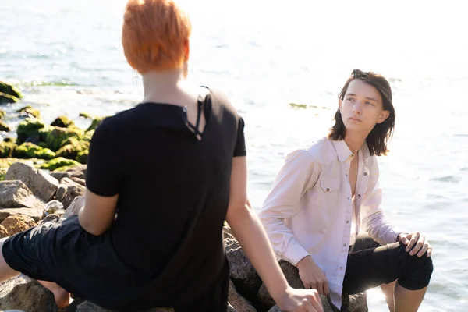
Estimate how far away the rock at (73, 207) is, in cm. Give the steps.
Opposite edges: (83, 195), (66, 218)
Actual span: about 12.6 cm
Apparent span = sqrt((83 - 66)^2 + (218 - 195)^2) = 29 px
Focal length: about 710 px
Depth = focal length * actual span / apparent span = 710 * 12.6 / 29 = 308.5 cm
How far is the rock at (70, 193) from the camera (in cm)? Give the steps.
Opposite edges: (78, 183), (64, 209)
Actual span: about 27.5 cm
Apparent span = sqrt((78 - 64)^2 + (209 - 183)^2) = 30 px
Depth = focal length * actual span / apparent span = 710 * 27.5 / 30 = 650.8 cm
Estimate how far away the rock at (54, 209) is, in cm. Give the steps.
Opposite edges: (42, 210), (64, 210)
Actual span: about 17.3 cm
Apparent span = 64 - 42 = 22 px
Depth = focal length * actual span / apparent span = 710 * 17.3 / 22 = 558.3 cm
